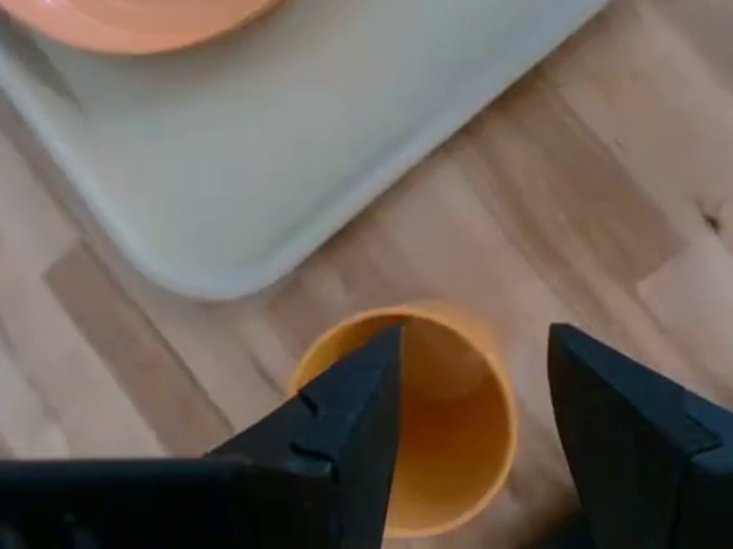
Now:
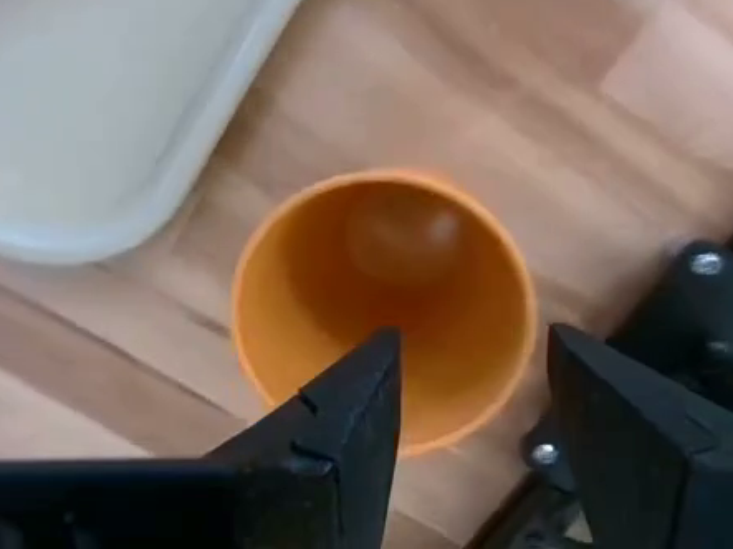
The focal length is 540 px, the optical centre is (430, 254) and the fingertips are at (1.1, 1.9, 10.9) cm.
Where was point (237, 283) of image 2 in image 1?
[305, 359]
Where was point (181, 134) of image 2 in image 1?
[303, 225]
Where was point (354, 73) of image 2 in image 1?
[444, 219]
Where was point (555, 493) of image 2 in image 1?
out of view
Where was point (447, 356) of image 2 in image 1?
[451, 459]
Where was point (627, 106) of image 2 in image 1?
[656, 309]
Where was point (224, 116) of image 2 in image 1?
[342, 220]
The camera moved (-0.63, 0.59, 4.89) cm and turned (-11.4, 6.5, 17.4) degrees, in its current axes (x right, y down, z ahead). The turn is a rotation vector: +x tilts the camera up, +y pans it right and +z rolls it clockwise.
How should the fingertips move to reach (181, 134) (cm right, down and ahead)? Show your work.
Match in image 1: (303, 225)
Lens distortion: small
Corrected for the turn = (303, 225) rotated by (11.4, -6.5, -17.4) degrees = (213, 165)
Disparity in x = 213 - 181 = 32 px
Pixels from centre = 213 - 430 = -217 px
Depth = (focal length · move right - pixels from centre · move ahead) / disparity = (540 · (-0.63) - (-217) · 4.89) / 32 = (-340.2 - (-1061.13)) / 32 = 720.93 / 32 = 22.5 cm
Right of the camera = (x - centre x) · depth / focal length = (181 - 430) · 22.5 / 540 = -10.4 cm
Down from the camera = (y - centre y) · depth / focal length = (134 - 254) · 22.5 / 540 = -5.0 cm
From the fingertips = (right, down, depth) - fingertips = (-10.4, -5.0, 22.5) - (1.1, 1.9, 10.9) = (-11.5, -6.9, 11.6) cm
Would closing now pinch that exact spot? no
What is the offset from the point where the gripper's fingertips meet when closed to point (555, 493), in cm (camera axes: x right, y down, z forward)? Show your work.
Match in image 1: out of view, so can't triangulate
Depth by eye ≈ 25.1 cm
Right of the camera = (x - centre x) · depth / focal length = (555 - 430) · 25.1 / 540 = 5.8 cm
Down from the camera = (y - centre y) · depth / focal length = (493 - 254) · 25.1 / 540 = 11.1 cm
From the fingertips = (right, down, depth) - fingertips = (5.8, 11.1, 25.1) - (1.1, 1.9, 10.9) = (4.7, 9.2, 14.2) cm
Would closing now pinch that exact spot? no
